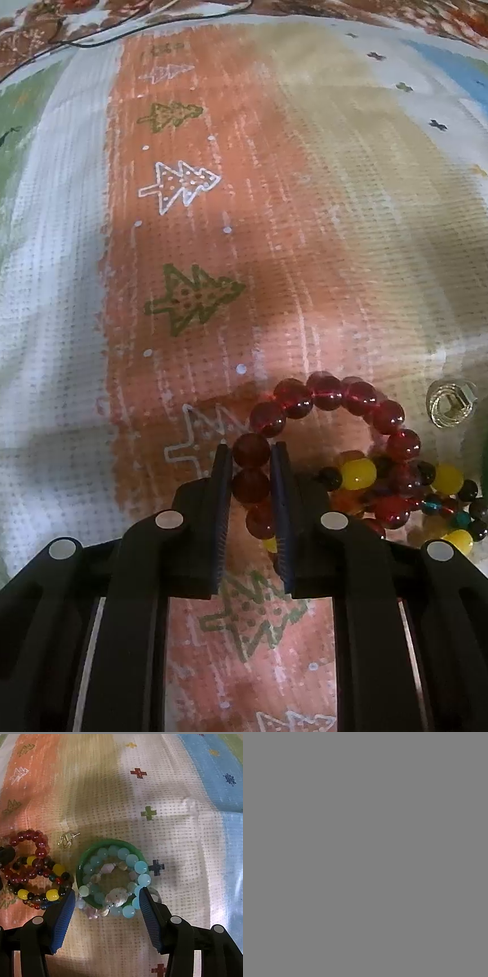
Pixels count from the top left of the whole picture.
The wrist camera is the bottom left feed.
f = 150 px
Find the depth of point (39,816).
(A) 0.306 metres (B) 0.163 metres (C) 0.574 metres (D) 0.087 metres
B

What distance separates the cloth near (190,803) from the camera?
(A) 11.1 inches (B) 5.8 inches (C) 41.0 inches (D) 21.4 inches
B

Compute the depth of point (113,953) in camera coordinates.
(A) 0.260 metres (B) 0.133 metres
B

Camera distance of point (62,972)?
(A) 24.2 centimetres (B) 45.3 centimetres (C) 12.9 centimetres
C

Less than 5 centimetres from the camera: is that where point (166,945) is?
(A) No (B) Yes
A

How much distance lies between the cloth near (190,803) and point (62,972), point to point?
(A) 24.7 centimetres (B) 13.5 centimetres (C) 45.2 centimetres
A

